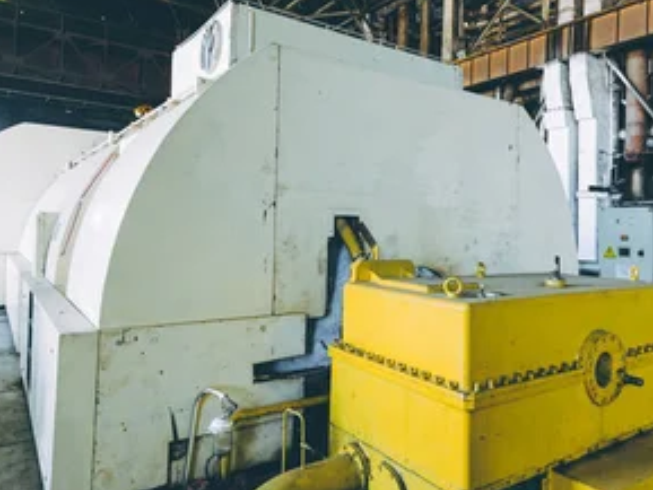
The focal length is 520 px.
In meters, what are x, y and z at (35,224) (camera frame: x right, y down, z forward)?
(-3.33, -0.28, 6.46)

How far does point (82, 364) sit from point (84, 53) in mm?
13432

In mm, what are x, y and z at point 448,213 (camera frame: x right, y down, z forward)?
(985, -263, 3951)

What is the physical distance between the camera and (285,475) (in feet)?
8.46

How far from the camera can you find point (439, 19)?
14.4 m

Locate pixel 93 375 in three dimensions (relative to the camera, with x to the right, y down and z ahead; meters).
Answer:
(-1.13, 0.64, 2.79)

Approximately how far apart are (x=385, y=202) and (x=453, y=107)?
1.01m

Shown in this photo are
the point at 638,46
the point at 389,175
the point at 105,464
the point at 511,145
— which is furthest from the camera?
the point at 638,46

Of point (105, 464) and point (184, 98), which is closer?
point (105, 464)

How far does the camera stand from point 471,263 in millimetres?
4121

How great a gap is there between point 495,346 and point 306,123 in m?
1.86

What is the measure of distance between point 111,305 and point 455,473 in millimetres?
1852

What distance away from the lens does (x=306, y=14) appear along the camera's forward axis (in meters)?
15.1

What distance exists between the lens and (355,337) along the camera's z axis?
2882mm

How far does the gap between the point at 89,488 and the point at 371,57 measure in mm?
3474

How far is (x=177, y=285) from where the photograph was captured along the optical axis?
9.85 feet

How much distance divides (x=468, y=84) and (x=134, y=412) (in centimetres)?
1073

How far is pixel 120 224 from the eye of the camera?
111 inches

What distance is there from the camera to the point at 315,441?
3.41 meters

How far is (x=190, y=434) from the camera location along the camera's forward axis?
308 centimetres

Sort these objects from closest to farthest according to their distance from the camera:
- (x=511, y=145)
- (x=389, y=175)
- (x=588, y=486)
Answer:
(x=588, y=486) → (x=389, y=175) → (x=511, y=145)

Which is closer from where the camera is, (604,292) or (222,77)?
(604,292)

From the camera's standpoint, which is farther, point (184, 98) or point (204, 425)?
point (184, 98)
